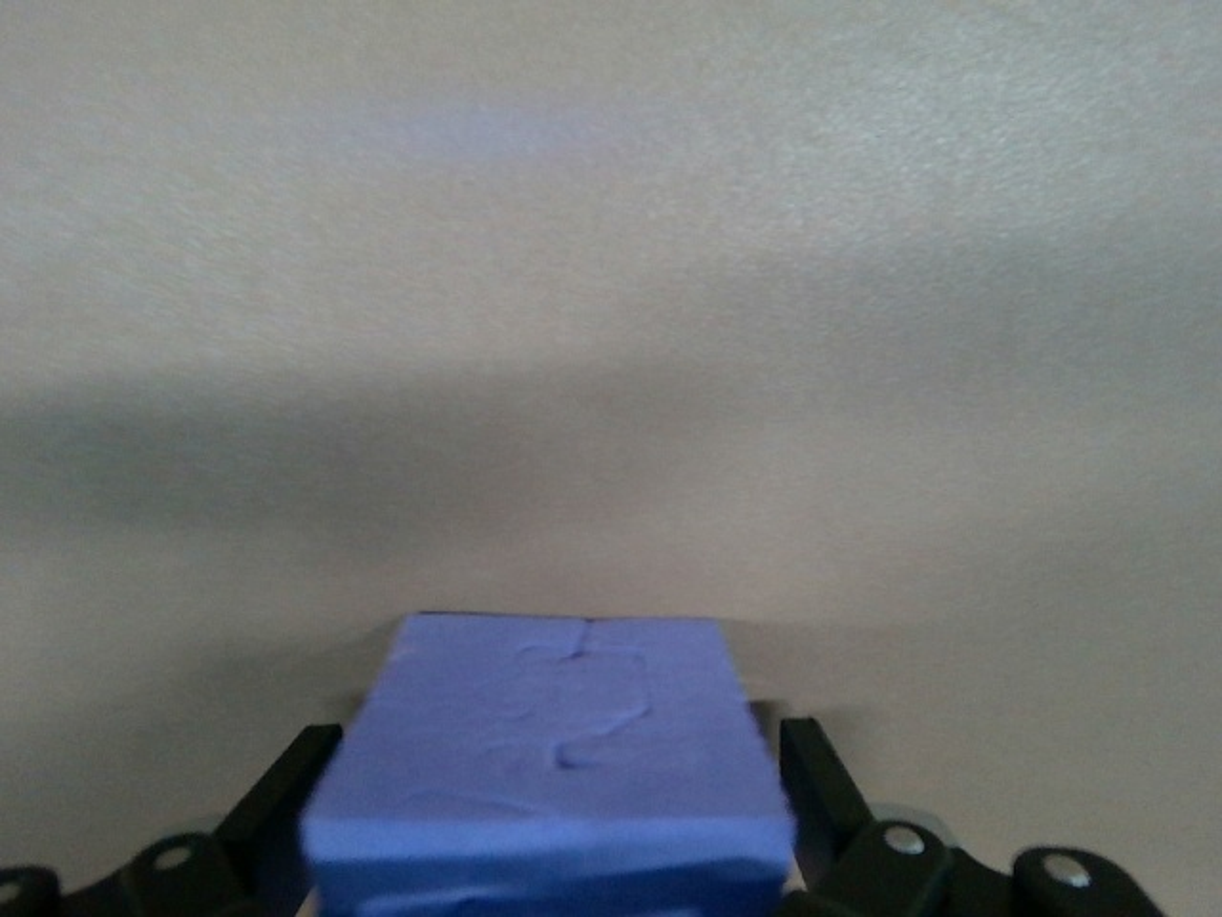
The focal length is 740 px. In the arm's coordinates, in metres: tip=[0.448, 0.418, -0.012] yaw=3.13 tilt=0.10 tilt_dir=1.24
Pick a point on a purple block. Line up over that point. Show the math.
Purple block: pixel (554, 755)
Where the gripper would land: (567, 730)
Offset right in the picture ≈ 0.003 m
Offset up in the picture ≈ 0.027 m (measured in the arm's xy plane; from this camera angle, the point appears below the landing spot)
Picture right, in the arm's axes = (cos(yaw), sin(yaw)) = (cos(3.13), sin(3.13)) = (-1.000, 0.012)
Picture up, in the arm's axes = (-sin(yaw), cos(yaw)) = (-0.012, -1.000)
Move = offset right × picture right + offset up × picture up = 0.003 × (-1.000, 0.012) + 0.027 × (-0.012, -1.000) = (-0.003, -0.027) m
New position = tip + move = (0.448, 0.418) + (-0.003, -0.027) = (0.445, 0.391) m
Distance to move = √((-0.003)² + (-0.027)²) = 0.027 m
Already lined up (within 0.02 m)? 0.027 ≥ 0.02, so no
